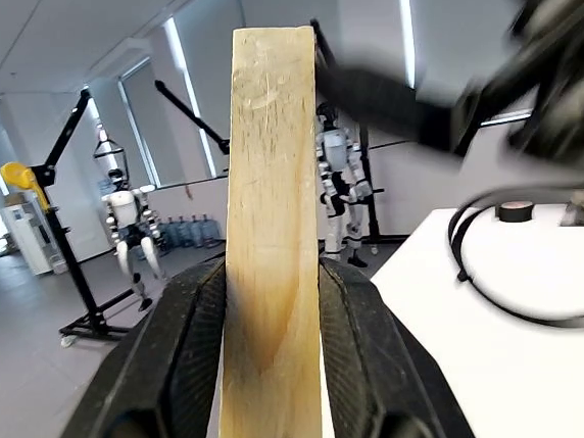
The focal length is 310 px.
Taking depth into account, what's the distance between the slat at <271, 127> and the surface at <273, 204>?
approx. 2.8 centimetres
Taking depth into account, what's the distance between the surface at <271, 149> and the surface at <332, 269>?
approx. 4.6 centimetres
Taking depth into account, what's the distance between the surface at <532, 51> and the surface at <306, 135>?
approx. 11.0 centimetres
Taking depth into account, what's the distance between the surface at <263, 217> and the surface at <287, 139>?
approx. 2.9 centimetres
